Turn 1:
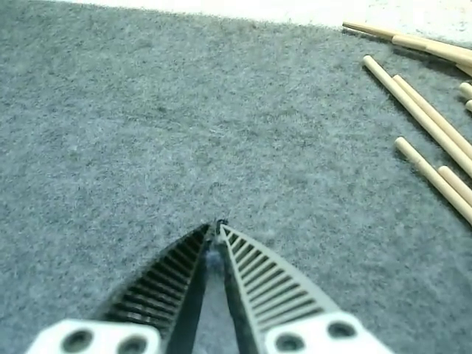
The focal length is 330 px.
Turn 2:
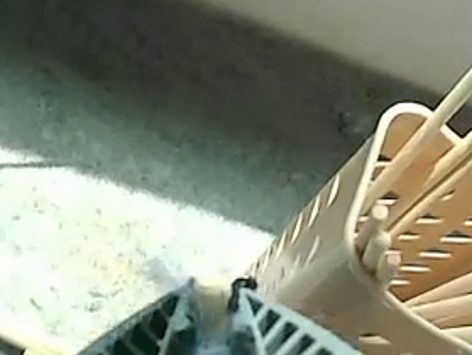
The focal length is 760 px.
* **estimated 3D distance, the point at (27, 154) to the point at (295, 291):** 17.9 centimetres
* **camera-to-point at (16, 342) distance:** 32.8 centimetres
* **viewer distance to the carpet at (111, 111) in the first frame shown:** 22.9 centimetres
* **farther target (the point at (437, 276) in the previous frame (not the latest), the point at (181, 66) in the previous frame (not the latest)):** the point at (181, 66) in the previous frame (not the latest)
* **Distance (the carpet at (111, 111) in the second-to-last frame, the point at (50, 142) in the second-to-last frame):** 4.5 centimetres
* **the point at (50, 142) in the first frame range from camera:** 22.3 centimetres
